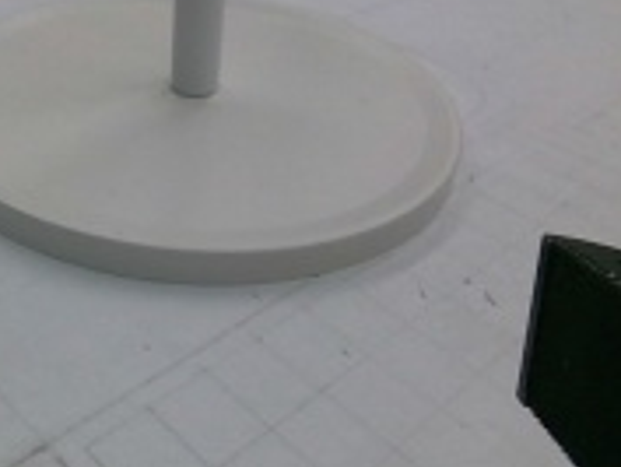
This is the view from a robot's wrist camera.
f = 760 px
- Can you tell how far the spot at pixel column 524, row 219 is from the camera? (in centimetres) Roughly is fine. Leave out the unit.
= 28
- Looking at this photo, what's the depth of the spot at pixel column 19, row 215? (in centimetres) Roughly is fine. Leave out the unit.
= 22
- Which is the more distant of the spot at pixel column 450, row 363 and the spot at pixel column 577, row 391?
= spot at pixel column 450, row 363
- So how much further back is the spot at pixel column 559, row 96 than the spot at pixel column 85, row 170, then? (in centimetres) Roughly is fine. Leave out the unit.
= 13
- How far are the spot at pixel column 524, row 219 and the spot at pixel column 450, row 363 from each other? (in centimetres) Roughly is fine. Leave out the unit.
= 8
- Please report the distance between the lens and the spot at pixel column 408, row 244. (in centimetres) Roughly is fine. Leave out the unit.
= 26
